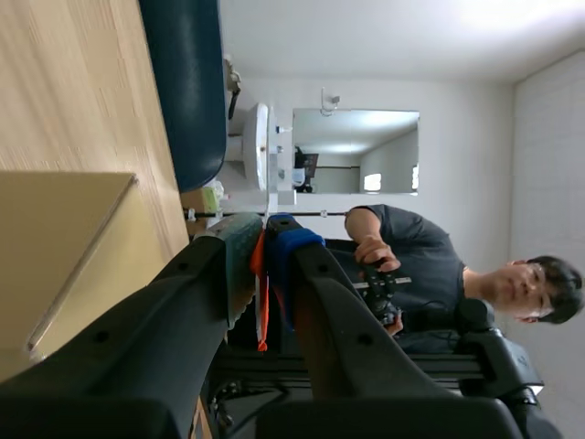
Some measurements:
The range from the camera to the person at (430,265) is 1017 mm.
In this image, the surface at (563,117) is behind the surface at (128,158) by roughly 1617 mm.
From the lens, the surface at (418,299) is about 1006 mm away.
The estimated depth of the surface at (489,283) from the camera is 999 mm.
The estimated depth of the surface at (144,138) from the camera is 430 mm.
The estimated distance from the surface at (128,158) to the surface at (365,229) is 702 mm.
